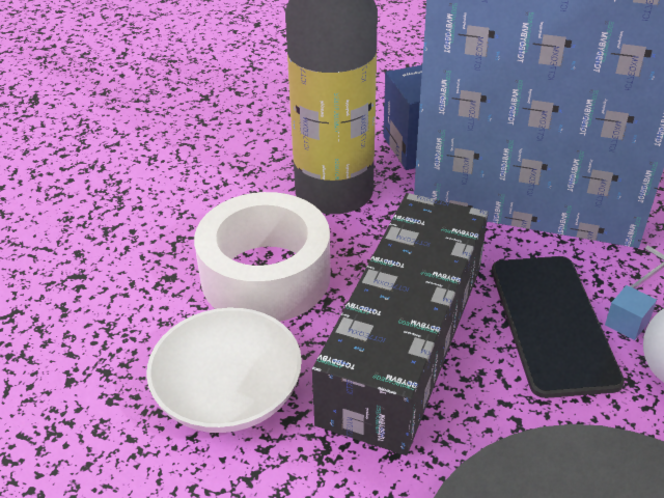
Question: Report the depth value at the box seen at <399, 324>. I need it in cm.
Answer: In camera coordinates, the box seen at <399, 324> has a depth of 59.2 cm.

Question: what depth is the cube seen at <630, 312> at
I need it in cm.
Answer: The cube seen at <630, 312> sits 65.2 cm from the camera.

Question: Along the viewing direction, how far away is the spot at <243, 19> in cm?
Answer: The distance between the lens and the spot at <243, 19> is 107.8 cm.

